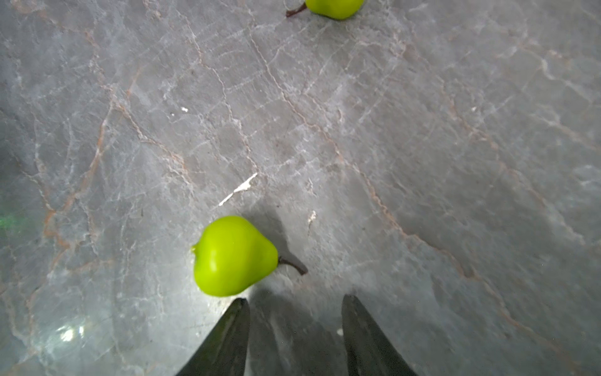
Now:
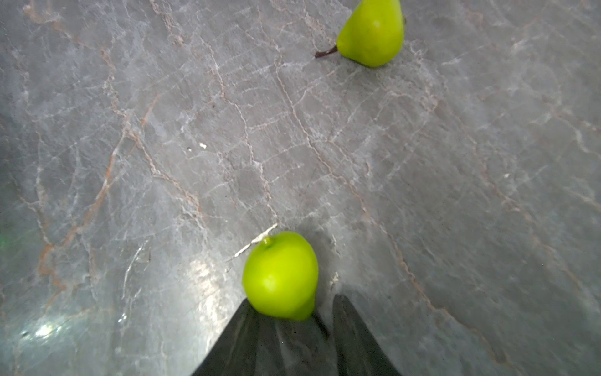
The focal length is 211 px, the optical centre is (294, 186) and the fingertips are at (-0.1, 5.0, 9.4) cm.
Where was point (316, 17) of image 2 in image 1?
out of view
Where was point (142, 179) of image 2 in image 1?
[131, 144]
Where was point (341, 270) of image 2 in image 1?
[318, 209]
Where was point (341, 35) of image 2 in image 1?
out of view
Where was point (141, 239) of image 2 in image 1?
[133, 198]
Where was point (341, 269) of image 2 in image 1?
[318, 208]
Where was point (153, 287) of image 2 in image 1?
[147, 239]
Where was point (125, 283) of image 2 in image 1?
[122, 237]
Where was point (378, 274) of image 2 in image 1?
[352, 209]
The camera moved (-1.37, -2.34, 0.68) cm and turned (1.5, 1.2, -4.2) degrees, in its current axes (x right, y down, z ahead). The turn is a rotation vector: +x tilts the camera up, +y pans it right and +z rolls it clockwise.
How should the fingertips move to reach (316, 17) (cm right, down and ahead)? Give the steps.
Match in image 1: out of view, so can't triangulate
Depth by eye: about 13.9 cm
Right of the camera: about 1.5 cm
Down from the camera: about -10.4 cm
From the fingertips = (right, down, depth) - fingertips = (1.5, -10.4, 13.9) - (-0.1, 5.0, 9.4) = (1.6, -15.4, 4.5) cm
Would closing now pinch that exact spot? no
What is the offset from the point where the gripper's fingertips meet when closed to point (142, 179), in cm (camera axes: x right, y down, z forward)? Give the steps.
Match in image 1: (131, 144)
Lens distortion: small
With the camera's turn undone = (131, 144) rotated by (-1.5, -1.2, 4.2) degrees = (128, 137)
Parallax in y = 137 - 179 = -42 px
Pixels from centre = 137 - 186 = -49 px
Depth = (focal length * move down - pixels from centre * move ahead) / parallax = (211 * (-2.34) - (-49) * 0.68) / (-42) = (-493.74 - (-33.32)) / (-42) = -460.42 / (-42) = 11.0 cm
Right of the camera = (x - centre x) * depth / focal length = (142 - 294) * 11.0 / 211 = -7.9 cm
Down from the camera = (y - centre y) * depth / focal length = (179 - 186) * 11.0 / 211 = -0.4 cm
From the fingertips = (right, down, depth) - fingertips = (-7.9, -0.4, 11.0) - (-0.1, 5.0, 9.4) = (-7.8, -5.4, 1.6) cm
Would closing now pinch that exact spot? no
